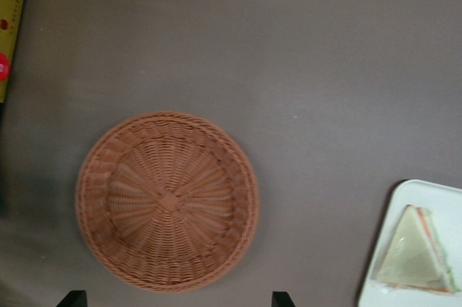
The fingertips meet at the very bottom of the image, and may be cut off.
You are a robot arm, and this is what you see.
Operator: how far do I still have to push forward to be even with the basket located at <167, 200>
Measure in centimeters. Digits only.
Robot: 38.1
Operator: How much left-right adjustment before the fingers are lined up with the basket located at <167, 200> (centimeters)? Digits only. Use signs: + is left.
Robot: 5.0
